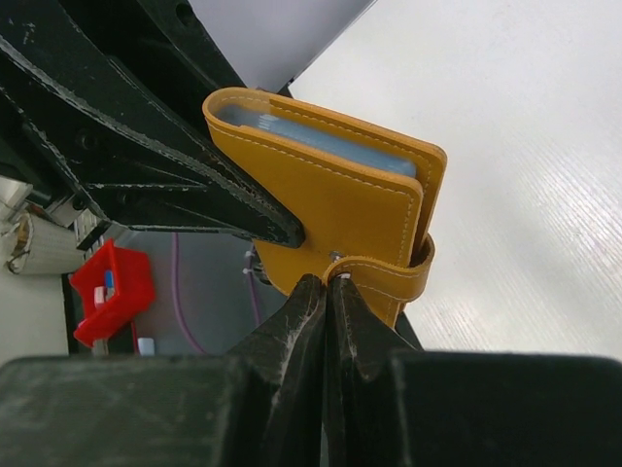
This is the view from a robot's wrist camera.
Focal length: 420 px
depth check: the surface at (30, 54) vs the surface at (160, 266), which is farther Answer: surface at (160, 266)
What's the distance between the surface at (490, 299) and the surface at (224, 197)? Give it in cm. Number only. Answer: 35.8
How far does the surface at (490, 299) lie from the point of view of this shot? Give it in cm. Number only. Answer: 42.3
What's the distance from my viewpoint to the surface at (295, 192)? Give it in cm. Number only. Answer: 13.7
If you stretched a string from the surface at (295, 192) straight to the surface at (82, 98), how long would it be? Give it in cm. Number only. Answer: 6.7
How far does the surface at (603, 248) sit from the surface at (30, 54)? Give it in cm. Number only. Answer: 43.5
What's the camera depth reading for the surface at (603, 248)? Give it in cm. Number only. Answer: 37.1
